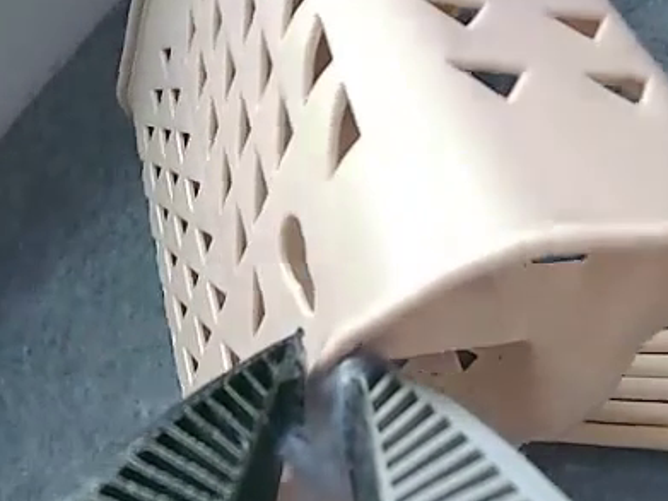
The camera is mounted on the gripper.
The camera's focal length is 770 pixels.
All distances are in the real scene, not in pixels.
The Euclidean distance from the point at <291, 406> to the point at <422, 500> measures 3.7 cm.
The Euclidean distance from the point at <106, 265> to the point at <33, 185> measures 9.8 cm.
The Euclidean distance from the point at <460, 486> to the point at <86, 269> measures 31.2 cm.
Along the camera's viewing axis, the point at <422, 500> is 9.2 cm out.
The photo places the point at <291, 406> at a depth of 12.5 cm.
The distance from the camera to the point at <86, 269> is 37.5 cm.
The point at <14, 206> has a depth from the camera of 43.8 cm.
